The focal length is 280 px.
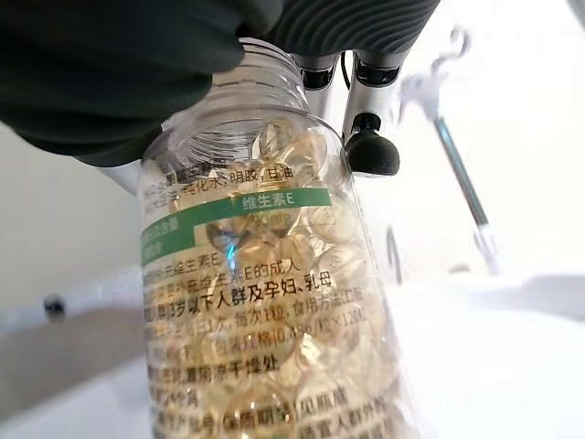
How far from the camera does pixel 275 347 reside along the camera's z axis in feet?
0.20

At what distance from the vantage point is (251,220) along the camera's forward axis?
0.218 feet

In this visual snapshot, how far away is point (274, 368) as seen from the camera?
61 millimetres
